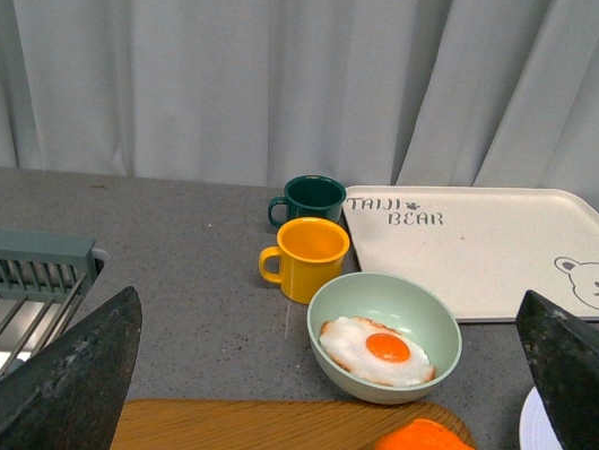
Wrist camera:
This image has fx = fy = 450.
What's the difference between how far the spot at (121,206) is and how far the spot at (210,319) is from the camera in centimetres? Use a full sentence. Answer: Subtracting the depth of the spot at (210,319) from that of the spot at (121,206) gives 17.3 cm.
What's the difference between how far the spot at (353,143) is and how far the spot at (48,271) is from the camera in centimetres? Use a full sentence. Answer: Subtracting the depth of the spot at (48,271) from that of the spot at (353,143) gives 9.7 cm.
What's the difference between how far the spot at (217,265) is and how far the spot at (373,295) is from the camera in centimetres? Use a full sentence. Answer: Subtracting the depth of the spot at (373,295) from that of the spot at (217,265) gives 8.3 cm.
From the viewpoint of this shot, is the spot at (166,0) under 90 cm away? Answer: Yes.
